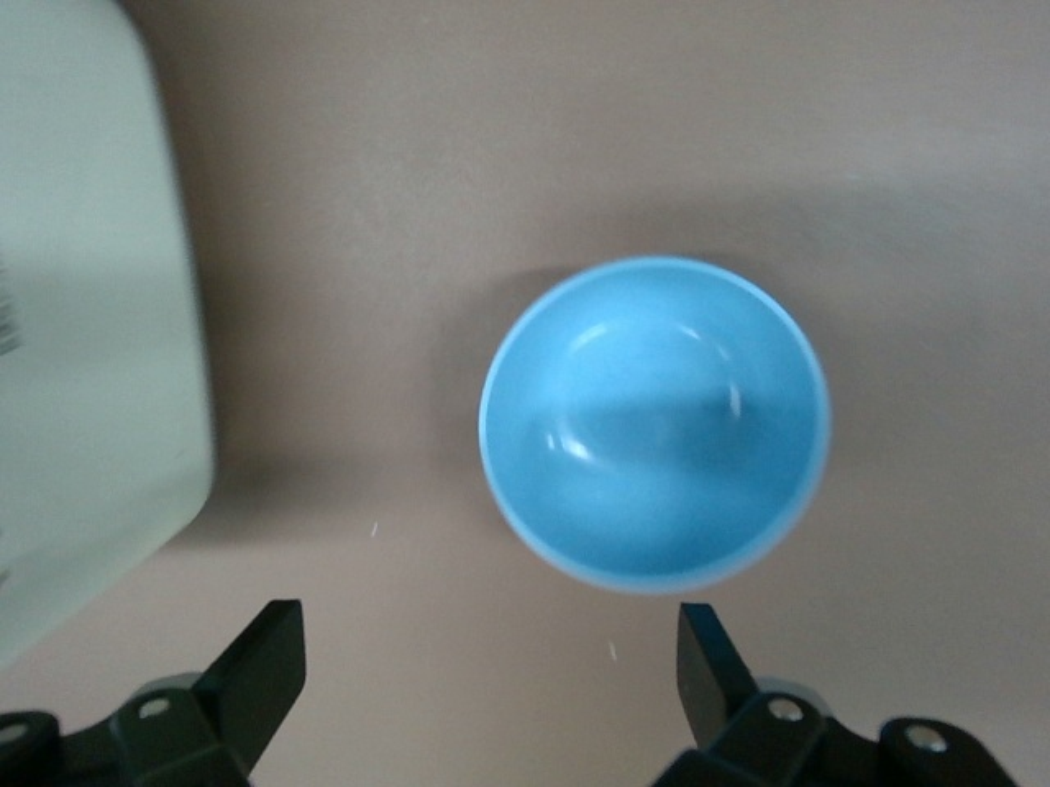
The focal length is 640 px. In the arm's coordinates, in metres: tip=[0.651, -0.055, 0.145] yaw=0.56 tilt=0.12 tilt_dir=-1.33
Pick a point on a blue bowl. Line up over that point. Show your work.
Blue bowl: pixel (653, 422)
Going straight down, the gripper lands at: (513, 509)
Gap right in the image ≈ 0.063 m
Gap up in the image ≈ 0.025 m
Image right, in the arm's axes = (cos(yaw), sin(yaw)) = (cos(0.56), sin(0.56)) = (0.847, 0.531)
Image up, in the arm's axes = (-sin(yaw), cos(yaw)) = (-0.531, 0.847)
Move = gap right * image right + gap up * image up = 0.063 * (0.847, 0.531) + 0.025 * (-0.531, 0.847) = (0.040, 0.055) m
Target = tip + move = (0.651, -0.055) + (0.040, 0.055) = (0.691, 0.000) m
Length of the move = sqrt(0.040^2 + 0.055^2) = 0.068 m
Lined up already (within 0.02 m)? 0.068 >= 0.02, so no
